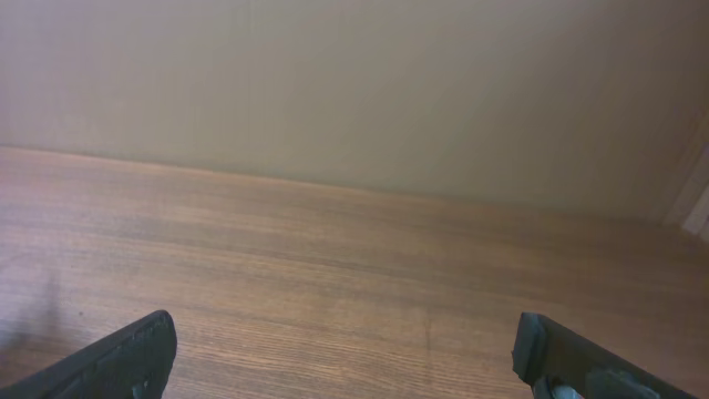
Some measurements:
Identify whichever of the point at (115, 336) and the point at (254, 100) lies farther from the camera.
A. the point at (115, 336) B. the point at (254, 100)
B. the point at (254, 100)
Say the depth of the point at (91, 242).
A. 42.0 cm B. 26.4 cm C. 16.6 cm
A. 42.0 cm
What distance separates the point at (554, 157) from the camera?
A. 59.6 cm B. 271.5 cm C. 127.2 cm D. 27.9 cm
A. 59.6 cm
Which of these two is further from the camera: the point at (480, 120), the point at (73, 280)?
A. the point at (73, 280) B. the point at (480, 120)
B. the point at (480, 120)
